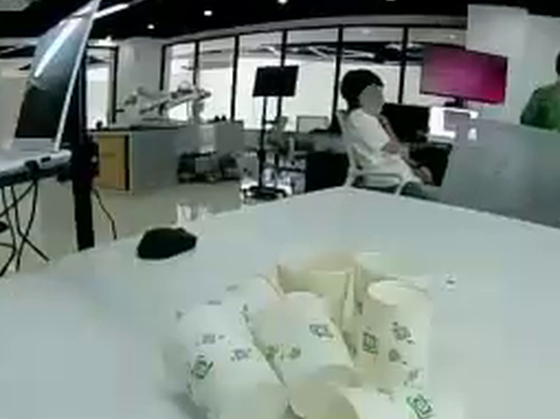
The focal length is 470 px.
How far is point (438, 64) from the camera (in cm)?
285.7
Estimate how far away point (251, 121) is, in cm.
548.4
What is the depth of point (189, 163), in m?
5.25
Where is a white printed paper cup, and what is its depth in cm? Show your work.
Pixel: (323, 277)
Endpoints: (284, 290), (350, 290)
Span in pixels = 350 - 284 = 66 px
Physical span ≈ 5.7 cm
Distance = focal length * physical span / span in pixels = 470 * 5.7 / 66 = 40.6 cm
